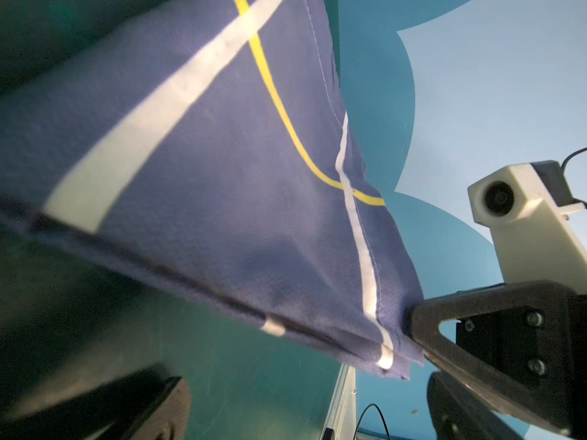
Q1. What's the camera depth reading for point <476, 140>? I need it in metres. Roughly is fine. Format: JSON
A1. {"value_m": 0.32}

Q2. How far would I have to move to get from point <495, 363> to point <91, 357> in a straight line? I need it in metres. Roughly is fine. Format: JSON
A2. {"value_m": 0.17}

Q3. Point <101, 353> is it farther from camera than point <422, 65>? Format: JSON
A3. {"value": false}

